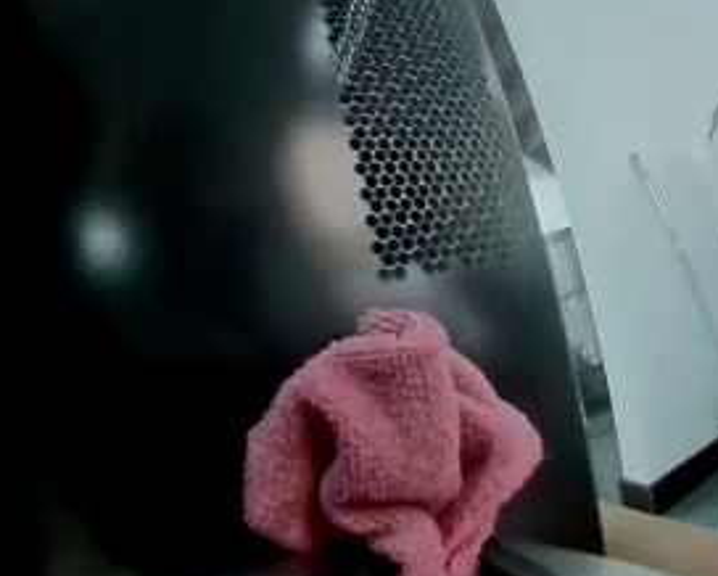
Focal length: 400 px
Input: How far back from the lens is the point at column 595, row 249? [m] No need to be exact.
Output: about 0.95 m
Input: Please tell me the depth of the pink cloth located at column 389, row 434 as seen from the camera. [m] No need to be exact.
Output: about 0.09 m
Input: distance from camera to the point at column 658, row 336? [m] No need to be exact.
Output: about 0.90 m
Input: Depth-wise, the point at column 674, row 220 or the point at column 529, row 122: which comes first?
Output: the point at column 674, row 220
